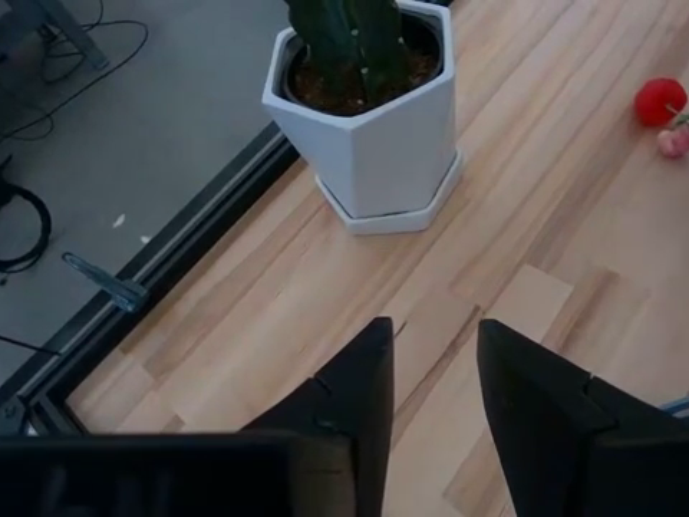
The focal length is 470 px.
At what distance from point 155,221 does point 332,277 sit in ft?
4.91

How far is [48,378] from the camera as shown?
40.4 centimetres

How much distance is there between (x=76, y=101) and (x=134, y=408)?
235.7cm

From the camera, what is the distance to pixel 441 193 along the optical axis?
0.38m

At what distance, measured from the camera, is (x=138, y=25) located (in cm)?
254.3

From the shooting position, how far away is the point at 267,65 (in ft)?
6.74

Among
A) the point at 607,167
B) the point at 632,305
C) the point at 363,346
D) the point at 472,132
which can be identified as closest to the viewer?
the point at 363,346

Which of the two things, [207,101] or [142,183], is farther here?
[207,101]

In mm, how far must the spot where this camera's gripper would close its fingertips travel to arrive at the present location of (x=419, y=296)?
259

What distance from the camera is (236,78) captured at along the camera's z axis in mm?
2064

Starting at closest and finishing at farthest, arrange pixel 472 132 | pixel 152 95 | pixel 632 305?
pixel 632 305 < pixel 472 132 < pixel 152 95

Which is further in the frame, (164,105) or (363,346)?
(164,105)

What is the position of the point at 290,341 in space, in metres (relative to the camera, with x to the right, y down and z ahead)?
(-0.042, 0.066, 0.377)

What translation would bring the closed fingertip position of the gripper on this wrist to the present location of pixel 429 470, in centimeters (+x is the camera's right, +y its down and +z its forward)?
(3.4, 11.8, 19.0)

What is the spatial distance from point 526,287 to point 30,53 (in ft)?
10.31

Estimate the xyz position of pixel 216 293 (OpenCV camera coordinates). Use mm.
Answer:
(-111, 31, 422)

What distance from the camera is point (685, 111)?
1.243ft

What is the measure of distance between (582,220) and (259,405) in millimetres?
291

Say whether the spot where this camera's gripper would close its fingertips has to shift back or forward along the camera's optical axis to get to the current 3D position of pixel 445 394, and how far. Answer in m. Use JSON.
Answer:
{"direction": "forward", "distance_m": 0.211}

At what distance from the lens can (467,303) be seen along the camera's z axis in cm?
34.8

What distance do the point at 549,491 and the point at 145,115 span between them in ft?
7.56

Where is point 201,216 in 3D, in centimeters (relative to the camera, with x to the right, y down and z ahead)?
(-13.3, -4.0, 45.3)

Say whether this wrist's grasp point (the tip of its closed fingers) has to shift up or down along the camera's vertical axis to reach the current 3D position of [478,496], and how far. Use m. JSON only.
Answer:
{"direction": "down", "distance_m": 0.128}

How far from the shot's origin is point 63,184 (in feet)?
6.53

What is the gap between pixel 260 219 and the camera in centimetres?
45.4

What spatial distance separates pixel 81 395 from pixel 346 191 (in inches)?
10.96

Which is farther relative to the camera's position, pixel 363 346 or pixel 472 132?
pixel 472 132
